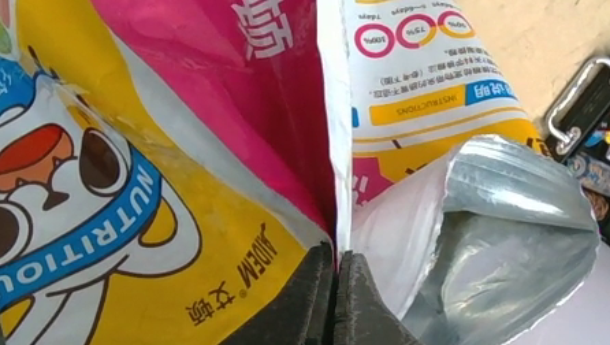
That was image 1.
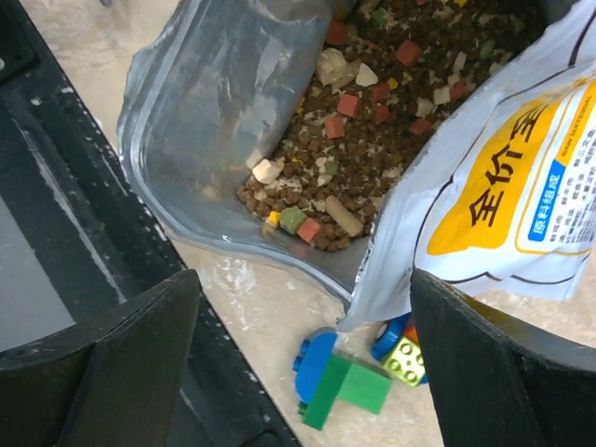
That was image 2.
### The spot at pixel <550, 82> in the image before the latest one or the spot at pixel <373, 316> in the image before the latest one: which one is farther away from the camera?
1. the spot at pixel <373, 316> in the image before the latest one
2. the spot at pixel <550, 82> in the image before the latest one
2

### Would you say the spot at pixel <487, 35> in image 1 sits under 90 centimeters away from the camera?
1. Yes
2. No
1

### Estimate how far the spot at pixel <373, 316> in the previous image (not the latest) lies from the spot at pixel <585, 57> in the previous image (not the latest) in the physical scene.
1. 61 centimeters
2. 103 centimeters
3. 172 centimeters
1

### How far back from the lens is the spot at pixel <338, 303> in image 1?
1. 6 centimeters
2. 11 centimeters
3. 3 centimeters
2

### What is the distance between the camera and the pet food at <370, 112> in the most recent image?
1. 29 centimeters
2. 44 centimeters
1

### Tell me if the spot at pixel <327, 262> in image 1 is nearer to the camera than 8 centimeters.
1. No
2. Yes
1

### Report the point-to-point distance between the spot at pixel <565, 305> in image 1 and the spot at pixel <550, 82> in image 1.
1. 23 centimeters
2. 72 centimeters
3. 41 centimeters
3

